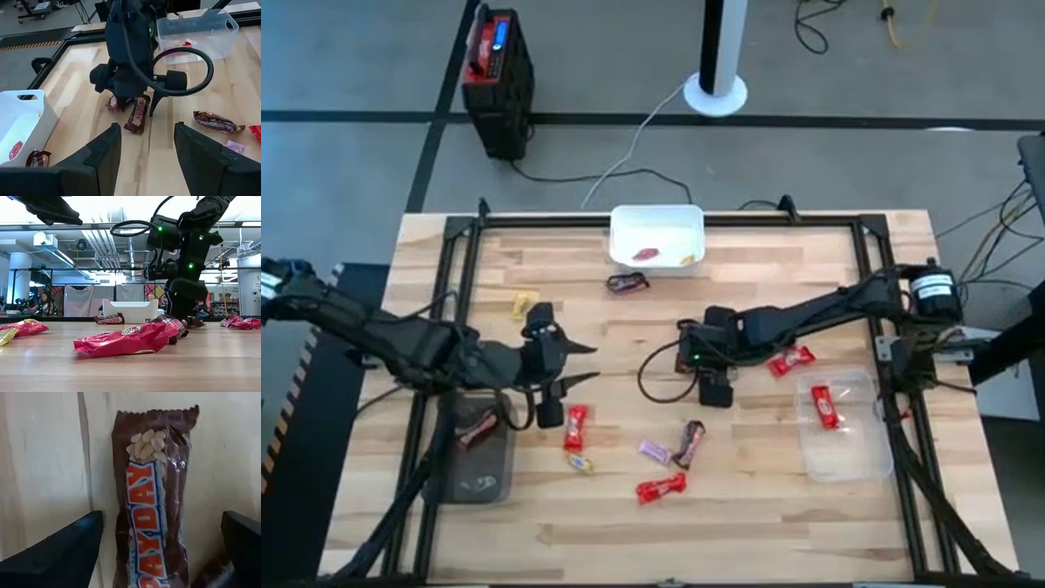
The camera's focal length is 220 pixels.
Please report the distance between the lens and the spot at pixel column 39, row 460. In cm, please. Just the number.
10.7
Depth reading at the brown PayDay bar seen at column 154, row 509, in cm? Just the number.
8.7
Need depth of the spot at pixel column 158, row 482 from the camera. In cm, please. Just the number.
8.8
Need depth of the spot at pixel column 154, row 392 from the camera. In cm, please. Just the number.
10.9
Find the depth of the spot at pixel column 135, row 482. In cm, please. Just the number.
9.1
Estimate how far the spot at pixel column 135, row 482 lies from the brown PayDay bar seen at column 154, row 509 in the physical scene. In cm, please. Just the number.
1.4
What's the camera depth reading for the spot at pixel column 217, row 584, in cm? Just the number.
10.0
